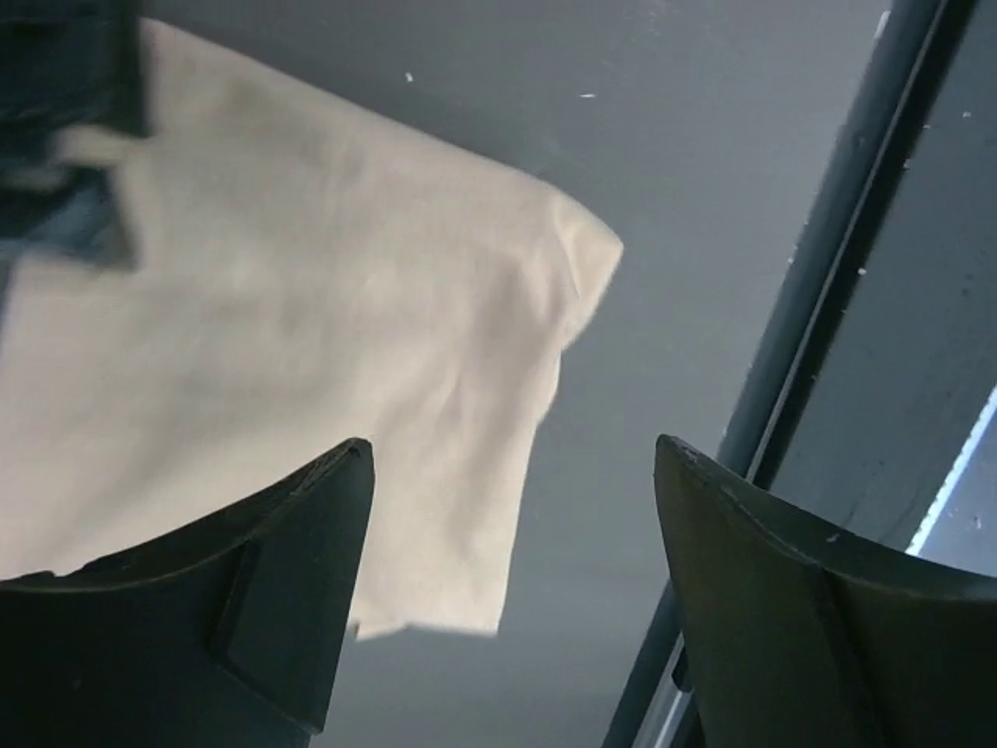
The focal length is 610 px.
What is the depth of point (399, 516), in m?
0.263
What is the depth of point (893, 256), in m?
0.307
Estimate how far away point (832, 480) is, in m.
0.349
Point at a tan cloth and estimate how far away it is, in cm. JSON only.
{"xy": [348, 276], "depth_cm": 24.4}
